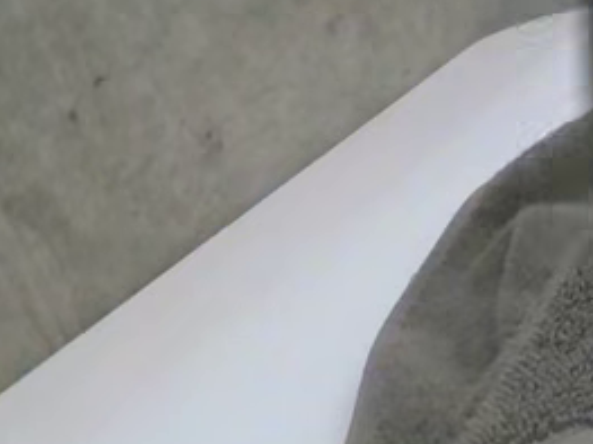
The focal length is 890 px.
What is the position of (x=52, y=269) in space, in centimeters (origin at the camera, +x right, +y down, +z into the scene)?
(-19.0, 3.7, 68.5)

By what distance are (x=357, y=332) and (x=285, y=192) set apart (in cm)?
33.2

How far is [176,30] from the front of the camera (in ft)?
2.541

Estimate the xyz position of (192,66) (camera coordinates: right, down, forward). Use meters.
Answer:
(-0.094, -0.140, 0.784)

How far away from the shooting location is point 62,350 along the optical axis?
67.6cm

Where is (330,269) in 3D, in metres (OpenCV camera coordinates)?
(0.021, 0.030, 0.596)

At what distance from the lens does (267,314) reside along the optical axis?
568 millimetres

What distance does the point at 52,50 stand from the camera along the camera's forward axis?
27.26 inches

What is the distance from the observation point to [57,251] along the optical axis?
0.687 m

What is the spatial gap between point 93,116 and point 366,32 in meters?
0.351

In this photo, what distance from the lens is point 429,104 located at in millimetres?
883

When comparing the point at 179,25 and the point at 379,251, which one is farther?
the point at 179,25

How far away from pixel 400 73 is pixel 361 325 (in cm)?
52.7

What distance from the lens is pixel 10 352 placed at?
0.658m

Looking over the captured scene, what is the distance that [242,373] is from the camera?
509mm

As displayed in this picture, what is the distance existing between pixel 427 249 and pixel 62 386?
26.3 centimetres

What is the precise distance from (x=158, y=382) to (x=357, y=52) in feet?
1.618

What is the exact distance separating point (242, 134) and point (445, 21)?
0.344m

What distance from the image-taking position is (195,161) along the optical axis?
0.781 m
